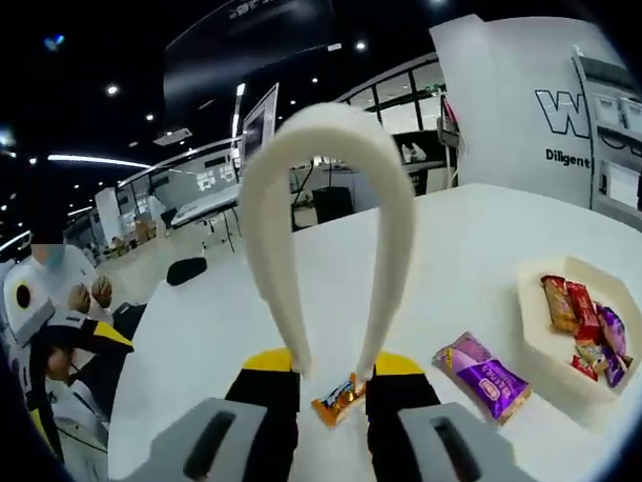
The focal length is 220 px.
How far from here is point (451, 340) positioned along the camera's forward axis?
0.519 feet

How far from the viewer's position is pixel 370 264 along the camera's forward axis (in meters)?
0.319

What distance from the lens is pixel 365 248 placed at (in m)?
0.374

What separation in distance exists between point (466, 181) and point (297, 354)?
8.529 ft

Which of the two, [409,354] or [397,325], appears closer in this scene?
[409,354]

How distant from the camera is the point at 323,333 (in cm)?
20.8

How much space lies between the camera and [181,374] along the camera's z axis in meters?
0.167

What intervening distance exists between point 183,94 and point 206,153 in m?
2.111

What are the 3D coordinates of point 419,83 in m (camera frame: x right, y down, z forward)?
(1.493, -2.476, 2.551)

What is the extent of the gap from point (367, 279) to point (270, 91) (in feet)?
1.606

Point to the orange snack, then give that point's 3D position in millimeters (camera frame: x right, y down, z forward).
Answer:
(338,398), at (11, 108, 124)

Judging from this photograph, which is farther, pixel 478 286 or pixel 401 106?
pixel 401 106

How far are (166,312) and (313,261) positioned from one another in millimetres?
266

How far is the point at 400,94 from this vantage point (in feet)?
9.721

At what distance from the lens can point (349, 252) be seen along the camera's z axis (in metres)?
0.375

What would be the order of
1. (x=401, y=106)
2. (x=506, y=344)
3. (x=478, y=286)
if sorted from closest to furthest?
1. (x=506, y=344)
2. (x=478, y=286)
3. (x=401, y=106)

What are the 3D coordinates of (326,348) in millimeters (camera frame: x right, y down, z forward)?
(4, 99, 187)

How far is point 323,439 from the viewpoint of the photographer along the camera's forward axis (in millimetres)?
103

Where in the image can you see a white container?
[536,333]

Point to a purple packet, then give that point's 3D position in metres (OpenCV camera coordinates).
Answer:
(483, 378), at (0.108, 0.090, 0.095)
